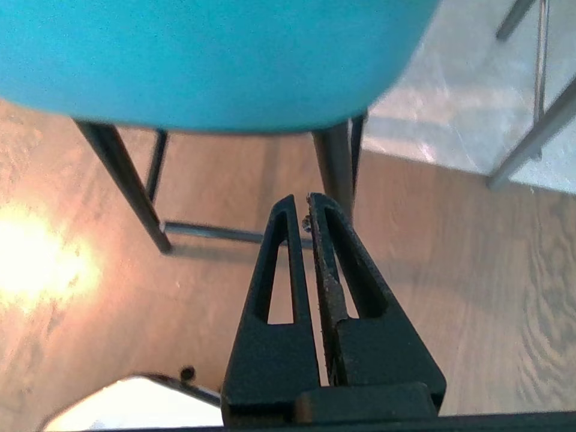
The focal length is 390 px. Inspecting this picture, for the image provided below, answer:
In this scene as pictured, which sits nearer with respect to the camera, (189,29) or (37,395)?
(189,29)

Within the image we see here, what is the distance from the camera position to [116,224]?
886 millimetres

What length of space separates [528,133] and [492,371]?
44.7 centimetres

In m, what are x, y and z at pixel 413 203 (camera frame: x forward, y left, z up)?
(0.864, -0.274, 0.029)

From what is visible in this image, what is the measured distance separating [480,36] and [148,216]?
93.6 centimetres

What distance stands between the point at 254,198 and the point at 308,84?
0.67m

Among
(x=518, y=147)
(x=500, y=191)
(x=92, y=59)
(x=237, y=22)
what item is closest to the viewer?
(x=237, y=22)

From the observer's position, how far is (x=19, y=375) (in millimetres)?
782

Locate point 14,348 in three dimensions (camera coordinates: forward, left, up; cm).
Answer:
(80.1, 58.8, -28.5)

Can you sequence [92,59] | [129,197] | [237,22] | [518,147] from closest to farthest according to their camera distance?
1. [237,22]
2. [92,59]
3. [129,197]
4. [518,147]

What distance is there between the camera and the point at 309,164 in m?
0.91

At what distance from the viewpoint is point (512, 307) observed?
779 millimetres

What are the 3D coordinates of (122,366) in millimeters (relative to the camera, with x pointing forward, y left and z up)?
(778, 342, -309)

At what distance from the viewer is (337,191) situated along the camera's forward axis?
507 millimetres

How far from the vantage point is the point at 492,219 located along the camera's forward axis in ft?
2.76

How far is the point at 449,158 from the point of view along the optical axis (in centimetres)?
89.4

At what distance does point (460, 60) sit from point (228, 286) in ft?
2.61

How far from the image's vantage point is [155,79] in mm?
222

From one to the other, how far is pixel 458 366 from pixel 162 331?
593 mm

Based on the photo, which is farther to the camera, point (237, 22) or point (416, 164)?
point (416, 164)

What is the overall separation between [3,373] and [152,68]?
880 millimetres

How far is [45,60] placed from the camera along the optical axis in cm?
21.1

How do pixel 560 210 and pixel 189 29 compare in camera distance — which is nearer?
pixel 189 29
